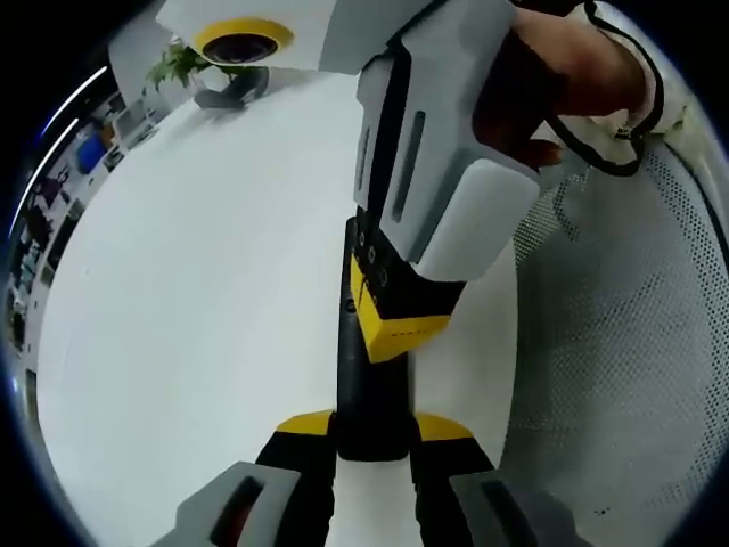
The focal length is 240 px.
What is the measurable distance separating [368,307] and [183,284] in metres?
0.18

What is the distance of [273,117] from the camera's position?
0.907ft

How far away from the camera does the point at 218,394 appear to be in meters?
0.13

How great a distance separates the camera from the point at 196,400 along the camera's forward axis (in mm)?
125

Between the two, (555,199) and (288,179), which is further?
(288,179)

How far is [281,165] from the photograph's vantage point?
21.7cm

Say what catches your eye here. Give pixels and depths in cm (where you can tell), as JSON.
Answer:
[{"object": "white table", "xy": [194, 286], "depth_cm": 16.2}, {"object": "long black remote", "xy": [361, 393], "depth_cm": 11.6}, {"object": "small plant", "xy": [178, 63]}]

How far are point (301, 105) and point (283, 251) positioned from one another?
30.1 cm

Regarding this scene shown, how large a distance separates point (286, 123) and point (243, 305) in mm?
272

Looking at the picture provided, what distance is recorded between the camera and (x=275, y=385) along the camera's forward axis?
0.13 meters

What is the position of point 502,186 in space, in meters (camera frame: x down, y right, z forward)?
(-0.019, 0.023, 0.037)

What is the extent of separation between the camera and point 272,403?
0.13 metres

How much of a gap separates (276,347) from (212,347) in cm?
5.4

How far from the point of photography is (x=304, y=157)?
0.725 ft

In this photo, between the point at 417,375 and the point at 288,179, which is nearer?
the point at 417,375

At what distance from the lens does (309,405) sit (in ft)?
0.42

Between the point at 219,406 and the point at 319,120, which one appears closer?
the point at 219,406

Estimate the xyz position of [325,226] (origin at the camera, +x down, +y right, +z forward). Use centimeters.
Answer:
(-5.1, -4.0, 18.1)
